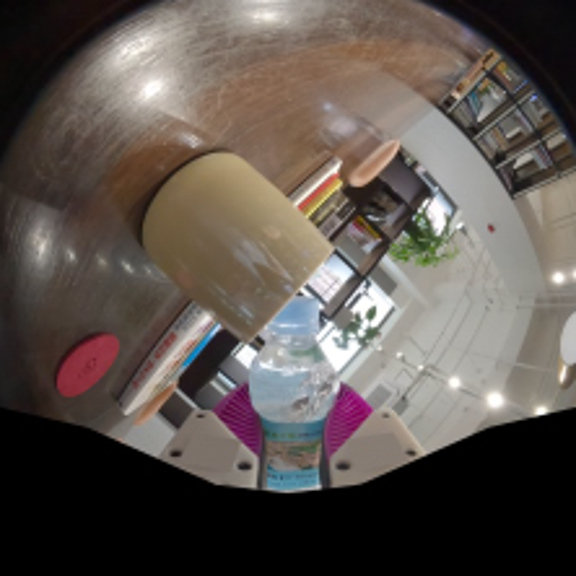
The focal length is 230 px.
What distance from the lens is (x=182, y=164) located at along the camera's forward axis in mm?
95

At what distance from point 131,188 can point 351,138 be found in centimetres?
33.1

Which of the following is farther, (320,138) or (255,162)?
(320,138)

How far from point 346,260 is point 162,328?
1386 mm

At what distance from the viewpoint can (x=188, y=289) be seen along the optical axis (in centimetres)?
10.8

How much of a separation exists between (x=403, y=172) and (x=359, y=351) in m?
5.358

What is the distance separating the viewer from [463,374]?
304.8cm

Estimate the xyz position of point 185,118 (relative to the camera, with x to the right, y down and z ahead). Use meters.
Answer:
(-0.045, -0.074, 0.069)

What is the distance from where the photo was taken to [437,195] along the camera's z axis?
5758mm

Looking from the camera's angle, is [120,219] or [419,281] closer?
[120,219]

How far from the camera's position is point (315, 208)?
0.330 meters

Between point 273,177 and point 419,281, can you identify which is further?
point 419,281

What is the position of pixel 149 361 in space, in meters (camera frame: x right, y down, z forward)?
(-0.199, 0.106, 0.268)

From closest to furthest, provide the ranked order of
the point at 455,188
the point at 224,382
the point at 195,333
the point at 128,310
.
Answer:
the point at 128,310 → the point at 195,333 → the point at 455,188 → the point at 224,382

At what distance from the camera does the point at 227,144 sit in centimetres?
10.9

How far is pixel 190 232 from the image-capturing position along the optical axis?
9.2 centimetres

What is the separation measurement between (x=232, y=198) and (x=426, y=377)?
511.9 centimetres

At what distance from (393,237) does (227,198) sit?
169.3 cm

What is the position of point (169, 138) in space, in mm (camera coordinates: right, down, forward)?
(-52, -65, 73)

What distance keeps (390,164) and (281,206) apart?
223.0 centimetres

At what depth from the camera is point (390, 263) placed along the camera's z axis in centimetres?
568.3

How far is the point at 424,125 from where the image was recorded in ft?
5.645

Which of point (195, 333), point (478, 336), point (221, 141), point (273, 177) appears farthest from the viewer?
point (478, 336)
